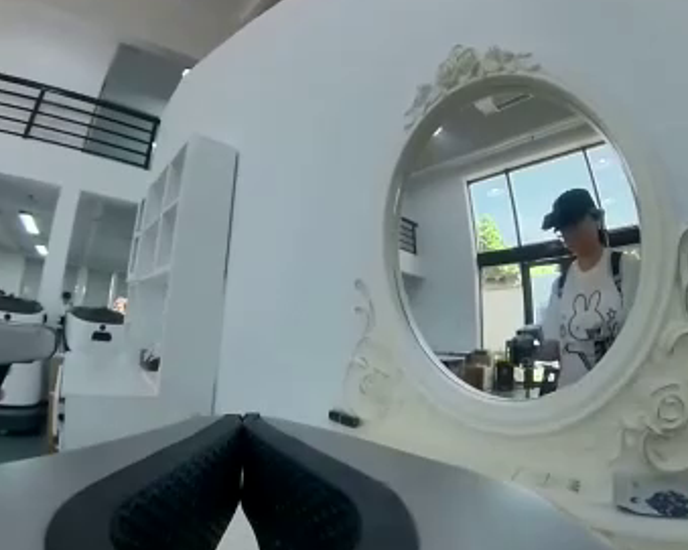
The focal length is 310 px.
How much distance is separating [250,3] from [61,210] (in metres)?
4.581

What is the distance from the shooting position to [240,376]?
3.391 feet

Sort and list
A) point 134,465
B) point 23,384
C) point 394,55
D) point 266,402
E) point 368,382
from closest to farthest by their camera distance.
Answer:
point 134,465 < point 368,382 < point 394,55 < point 266,402 < point 23,384

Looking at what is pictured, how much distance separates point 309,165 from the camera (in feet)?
3.062

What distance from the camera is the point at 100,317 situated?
195.3 cm

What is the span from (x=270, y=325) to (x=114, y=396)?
0.644m

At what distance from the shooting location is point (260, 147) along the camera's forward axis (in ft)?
3.918

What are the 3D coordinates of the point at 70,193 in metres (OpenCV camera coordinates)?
(-2.869, -0.880, 2.335)

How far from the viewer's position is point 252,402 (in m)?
0.952

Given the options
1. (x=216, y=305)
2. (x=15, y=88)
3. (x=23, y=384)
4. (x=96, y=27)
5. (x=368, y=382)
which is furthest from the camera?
(x=96, y=27)

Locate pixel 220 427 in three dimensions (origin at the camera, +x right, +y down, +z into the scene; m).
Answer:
(-0.040, 0.054, 0.095)

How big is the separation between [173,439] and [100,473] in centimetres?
2.9

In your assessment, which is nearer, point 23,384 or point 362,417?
point 362,417

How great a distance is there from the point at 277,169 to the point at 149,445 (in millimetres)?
1106

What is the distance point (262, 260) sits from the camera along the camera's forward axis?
41.40 inches

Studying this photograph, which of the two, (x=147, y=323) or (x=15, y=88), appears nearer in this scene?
(x=147, y=323)

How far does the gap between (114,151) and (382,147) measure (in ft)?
12.431

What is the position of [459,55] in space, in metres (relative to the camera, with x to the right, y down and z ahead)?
(0.261, -0.432, 0.558)

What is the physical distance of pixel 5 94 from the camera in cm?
175.5

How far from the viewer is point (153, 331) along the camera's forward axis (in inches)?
58.68

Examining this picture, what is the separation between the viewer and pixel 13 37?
1.772m

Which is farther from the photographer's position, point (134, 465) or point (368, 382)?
point (368, 382)

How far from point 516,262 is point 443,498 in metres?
0.565
